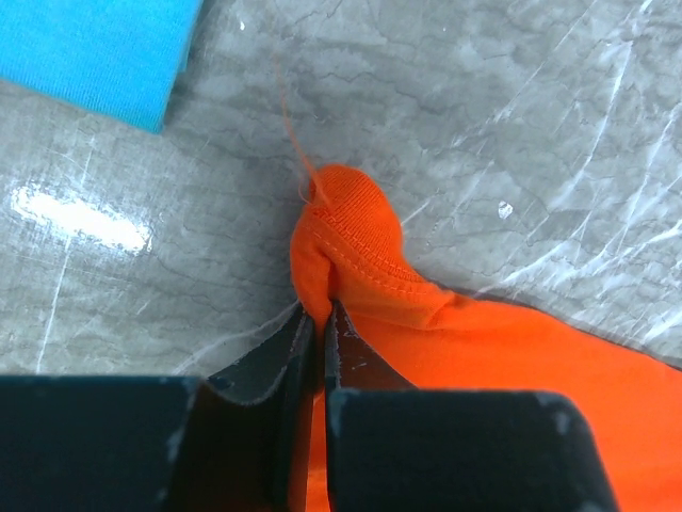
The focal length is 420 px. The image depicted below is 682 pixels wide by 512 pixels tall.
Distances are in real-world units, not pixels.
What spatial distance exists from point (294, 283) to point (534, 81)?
111 millimetres

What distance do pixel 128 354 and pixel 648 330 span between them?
0.243 meters

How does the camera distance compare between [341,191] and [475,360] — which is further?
[475,360]

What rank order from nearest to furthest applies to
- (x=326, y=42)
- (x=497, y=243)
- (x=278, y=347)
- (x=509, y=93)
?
(x=278, y=347), (x=326, y=42), (x=509, y=93), (x=497, y=243)

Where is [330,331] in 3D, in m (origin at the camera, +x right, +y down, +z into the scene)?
(-0.002, 0.019, 0.112)

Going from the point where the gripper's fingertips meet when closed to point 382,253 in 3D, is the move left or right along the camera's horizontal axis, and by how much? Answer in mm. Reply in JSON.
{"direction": "right", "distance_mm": 20}

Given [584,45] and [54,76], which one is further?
[584,45]

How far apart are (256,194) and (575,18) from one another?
126 mm

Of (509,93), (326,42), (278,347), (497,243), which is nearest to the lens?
(278,347)

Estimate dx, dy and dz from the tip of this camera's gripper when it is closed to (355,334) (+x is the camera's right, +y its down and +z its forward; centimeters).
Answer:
(1.0, 0.2, -4.1)

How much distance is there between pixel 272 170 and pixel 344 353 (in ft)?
0.223

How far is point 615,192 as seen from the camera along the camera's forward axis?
0.175 meters

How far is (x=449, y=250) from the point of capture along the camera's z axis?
163 millimetres

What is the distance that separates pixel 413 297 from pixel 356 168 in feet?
0.163

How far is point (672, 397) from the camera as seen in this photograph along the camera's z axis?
22.5 cm

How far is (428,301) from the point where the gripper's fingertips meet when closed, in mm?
39

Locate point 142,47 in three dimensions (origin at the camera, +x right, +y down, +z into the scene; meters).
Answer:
(-0.047, -0.050, 0.098)

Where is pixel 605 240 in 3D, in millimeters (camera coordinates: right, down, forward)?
(118, -8, 183)

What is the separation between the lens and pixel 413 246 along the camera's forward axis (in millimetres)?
158

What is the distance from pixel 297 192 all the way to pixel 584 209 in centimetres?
12.2

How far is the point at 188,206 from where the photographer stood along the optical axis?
13.1 cm

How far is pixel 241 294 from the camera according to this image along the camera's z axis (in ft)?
0.482

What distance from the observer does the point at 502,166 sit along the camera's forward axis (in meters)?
0.156

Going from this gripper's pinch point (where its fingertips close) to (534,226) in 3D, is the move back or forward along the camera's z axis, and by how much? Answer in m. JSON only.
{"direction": "forward", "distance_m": 0.021}

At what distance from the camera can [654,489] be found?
0.783 feet

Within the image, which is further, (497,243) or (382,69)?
(497,243)

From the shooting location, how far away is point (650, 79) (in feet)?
0.523
